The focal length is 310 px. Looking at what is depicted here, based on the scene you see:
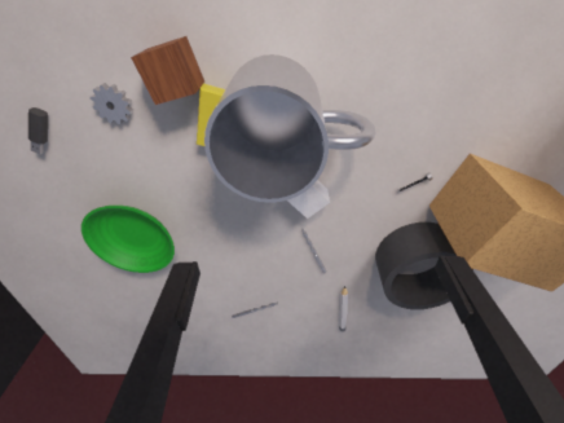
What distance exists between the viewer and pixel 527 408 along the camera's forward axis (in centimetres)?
6.6

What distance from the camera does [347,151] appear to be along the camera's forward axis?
293mm

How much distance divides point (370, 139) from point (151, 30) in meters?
0.178

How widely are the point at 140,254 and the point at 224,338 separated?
20.1 cm

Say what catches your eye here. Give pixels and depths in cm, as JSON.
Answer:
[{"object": "cube", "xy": [170, 70], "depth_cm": 22.8}, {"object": "bolt", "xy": [427, 177], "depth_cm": 29.9}, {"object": "box", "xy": [516, 225], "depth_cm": 22.5}, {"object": "gear", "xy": [117, 98], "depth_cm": 26.6}, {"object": "block", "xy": [311, 199], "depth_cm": 29.7}, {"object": "mug", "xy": [276, 131], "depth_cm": 28.0}]

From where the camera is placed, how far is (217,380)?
2.528m

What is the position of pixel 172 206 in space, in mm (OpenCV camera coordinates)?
(-115, -4, 335)

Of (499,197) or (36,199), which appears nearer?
(499,197)

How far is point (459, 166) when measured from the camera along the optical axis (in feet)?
0.969

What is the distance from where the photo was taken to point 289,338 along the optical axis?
18.76 inches

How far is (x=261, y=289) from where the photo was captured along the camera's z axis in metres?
0.409

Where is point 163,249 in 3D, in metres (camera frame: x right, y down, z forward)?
(-0.135, 0.044, 0.359)

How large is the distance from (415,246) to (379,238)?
48 mm

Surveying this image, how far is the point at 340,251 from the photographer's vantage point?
366 mm

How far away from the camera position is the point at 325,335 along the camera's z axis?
0.470 meters

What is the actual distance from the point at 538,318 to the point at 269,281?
0.391 metres
